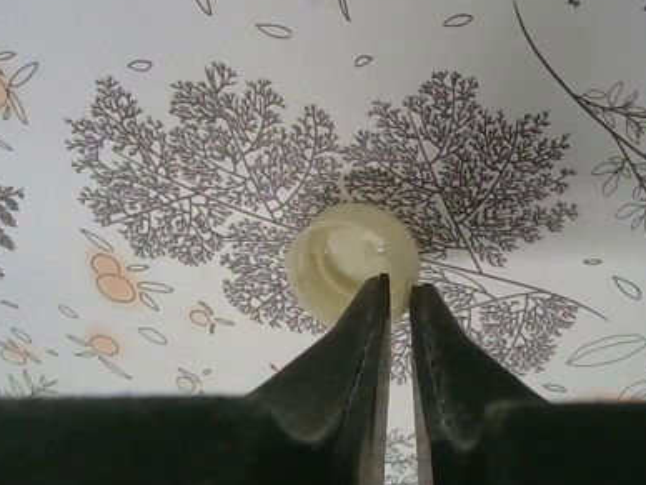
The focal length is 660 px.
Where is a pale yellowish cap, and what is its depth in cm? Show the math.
Position in the image: (352, 262)
Opposite edges: (285, 268), (418, 261)
Span in the image = sqrt((418 - 285)^2 + (268 - 261)^2) = 133 px
Physical span ≈ 3.2 cm
Depth = focal length * physical span / span in the image = 660 * 3.2 / 133 = 15.9 cm
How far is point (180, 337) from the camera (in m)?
0.187
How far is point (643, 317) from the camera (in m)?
0.160
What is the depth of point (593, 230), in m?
0.150
